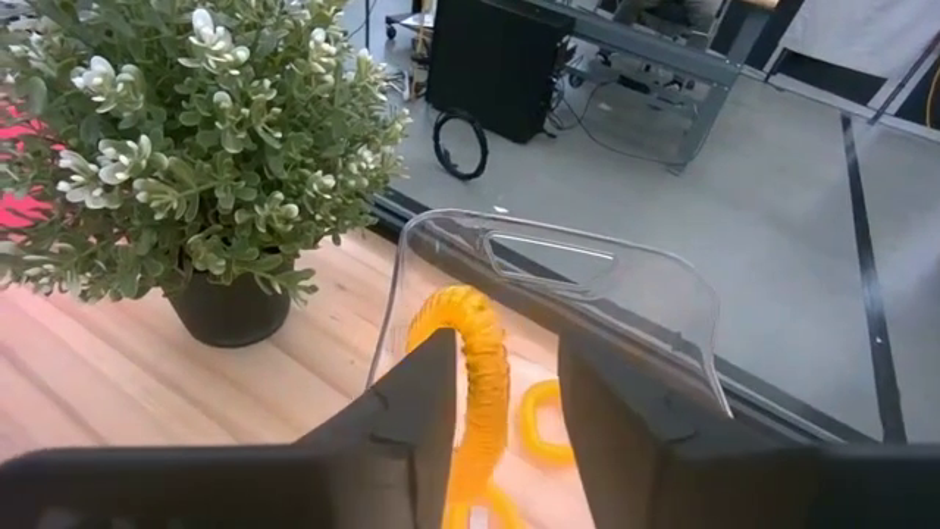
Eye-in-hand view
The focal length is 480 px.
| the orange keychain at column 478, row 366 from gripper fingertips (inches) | 0.3 |
